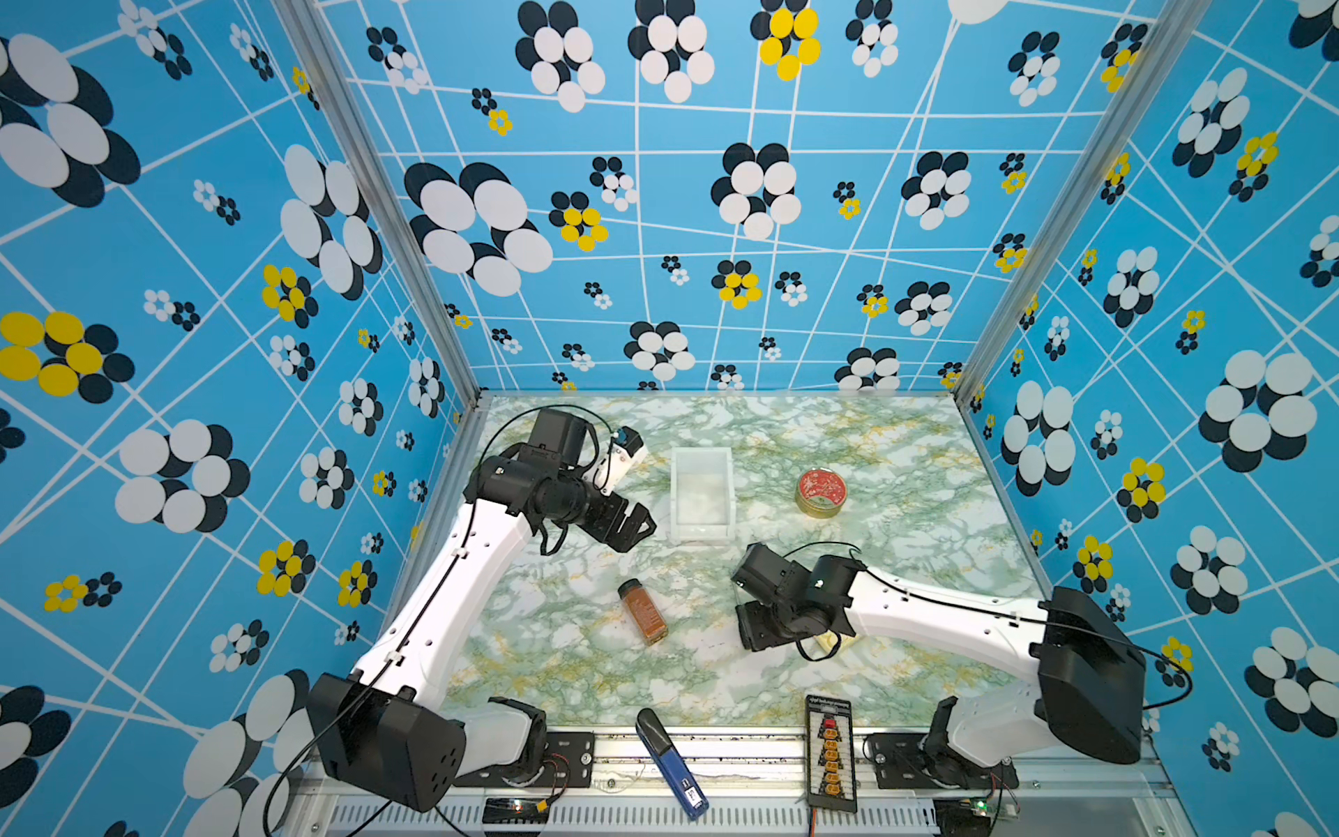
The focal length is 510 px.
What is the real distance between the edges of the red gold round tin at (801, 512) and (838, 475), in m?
0.11
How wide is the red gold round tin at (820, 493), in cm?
9.9
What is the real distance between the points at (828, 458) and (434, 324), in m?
0.88
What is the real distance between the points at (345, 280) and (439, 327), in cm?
25.2
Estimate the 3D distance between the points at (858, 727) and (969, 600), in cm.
40.1
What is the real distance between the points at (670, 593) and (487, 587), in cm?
48.4
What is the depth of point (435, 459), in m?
1.13
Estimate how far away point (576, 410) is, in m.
1.20
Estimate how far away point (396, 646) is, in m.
0.42
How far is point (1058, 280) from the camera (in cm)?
94.3
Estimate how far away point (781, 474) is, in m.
1.08
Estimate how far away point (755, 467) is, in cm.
108.9
